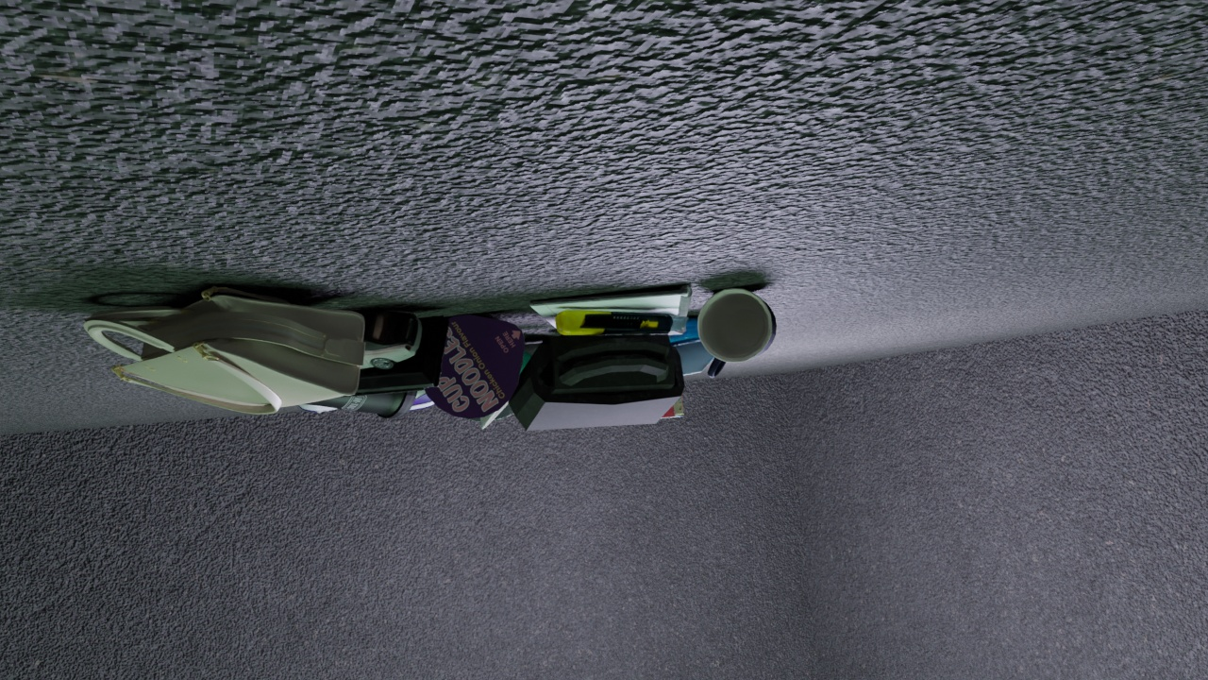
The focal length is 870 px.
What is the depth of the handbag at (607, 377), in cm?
107.7
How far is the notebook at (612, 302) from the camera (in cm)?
106.3
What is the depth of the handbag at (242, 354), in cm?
76.5
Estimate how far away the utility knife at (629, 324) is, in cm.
102.1
